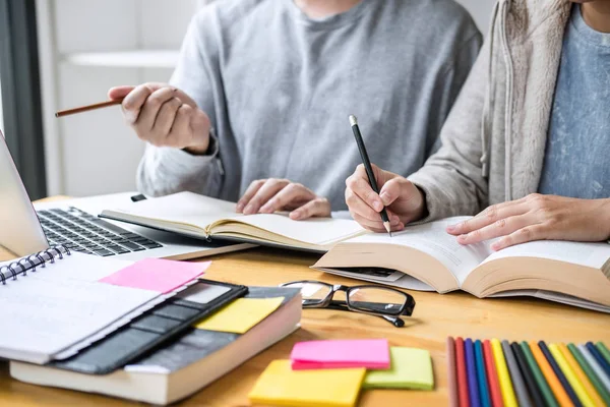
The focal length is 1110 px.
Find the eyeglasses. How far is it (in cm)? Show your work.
Position in the image: (357, 299)
Edge pixels: (281, 286), (414, 307)
Apparent size = sqrt((414 - 281)^2 + (307 - 286)^2) = 135 px
Actual size ≈ 13.4 cm
Depth = focal length * actual size / apparent size = 1110 * 13.4 / 135 = 110.2 cm
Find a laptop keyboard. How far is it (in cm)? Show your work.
Position in the image: (90, 233)
Edge pixels: (40, 220), (162, 246)
Apparent size = sqrt((162 - 40)^2 + (246 - 220)^2) = 125 px
Actual size ≈ 14.8 cm
Depth = focal length * actual size / apparent size = 1110 * 14.8 / 125 = 131.4 cm
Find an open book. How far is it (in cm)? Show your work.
Position in the image: (234, 223)
Edge pixels: (104, 211), (362, 233)
Apparent size = sqrt((362 - 104)^2 + (233 - 211)^2) = 259 px
Actual size ≈ 29.9 cm
Depth = focal length * actual size / apparent size = 1110 * 29.9 / 259 = 128.1 cm
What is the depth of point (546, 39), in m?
1.406
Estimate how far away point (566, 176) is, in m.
1.408
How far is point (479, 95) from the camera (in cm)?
145.9
